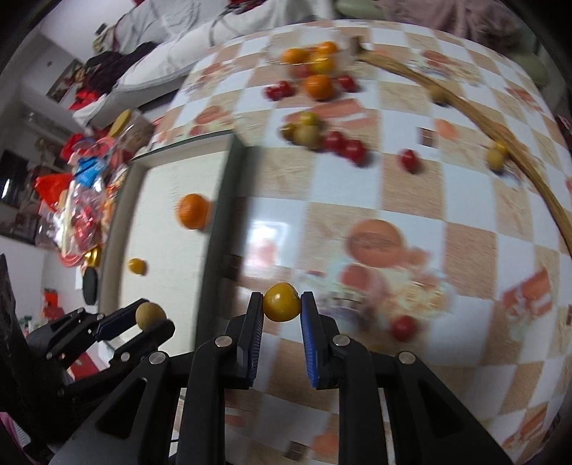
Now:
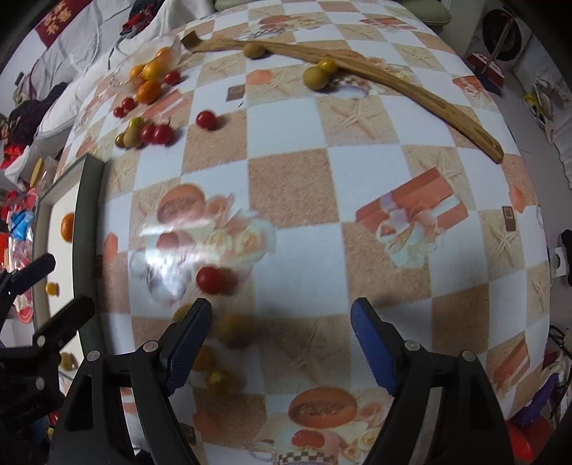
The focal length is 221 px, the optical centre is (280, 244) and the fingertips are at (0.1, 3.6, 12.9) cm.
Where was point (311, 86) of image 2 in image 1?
[491, 165]
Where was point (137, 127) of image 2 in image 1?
[315, 126]
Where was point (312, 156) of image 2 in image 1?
[487, 237]
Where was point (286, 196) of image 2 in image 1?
[467, 268]
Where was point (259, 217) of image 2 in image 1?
[446, 280]
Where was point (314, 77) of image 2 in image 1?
[497, 160]
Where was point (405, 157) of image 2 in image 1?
[534, 256]
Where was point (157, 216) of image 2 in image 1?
[346, 244]
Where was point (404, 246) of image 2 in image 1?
[517, 325]
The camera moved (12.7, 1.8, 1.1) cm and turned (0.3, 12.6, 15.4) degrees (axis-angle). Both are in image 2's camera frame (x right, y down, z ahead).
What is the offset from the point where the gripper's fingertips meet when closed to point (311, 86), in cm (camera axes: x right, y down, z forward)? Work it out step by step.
Same point in image 1: (491, 165)
Lens distortion: too large to triangulate
Depth by eye ≈ 16.7 cm
Right of the camera ≈ 2.9 cm
Down from the camera ≈ -14.9 cm
From the fingertips = (right, down, depth) - fingertips = (2.9, -14.9, 16.7) - (0.1, 3.6, 12.9) = (2.8, -18.5, 3.8) cm
If I closed now, would that point be between the fingertips? no
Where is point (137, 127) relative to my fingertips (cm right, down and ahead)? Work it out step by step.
Same point in image 1: (315, 126)
Lens distortion: too large to triangulate
Depth by eye ≈ 19.0 cm
Right of the camera ≈ -16.7 cm
Down from the camera ≈ -13.7 cm
From the fingertips = (right, down, depth) - fingertips = (-16.7, -13.7, 19.0) - (0.1, 3.6, 12.9) = (-16.8, -17.3, 6.1) cm
If I closed now, would that point be between the fingertips? no
